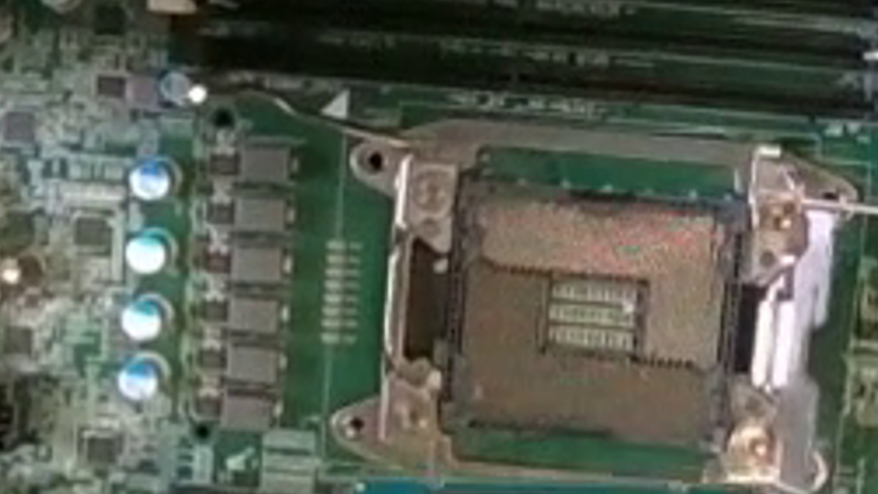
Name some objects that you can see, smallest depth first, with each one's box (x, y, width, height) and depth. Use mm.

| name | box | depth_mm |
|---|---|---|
| blue capacitor | [126, 154, 52, 49] | 283 |
| blue capacitor | [122, 228, 53, 49] | 285 |
| blue capacitor | [119, 294, 52, 53] | 286 |
| blue capacitor | [115, 354, 53, 49] | 287 |

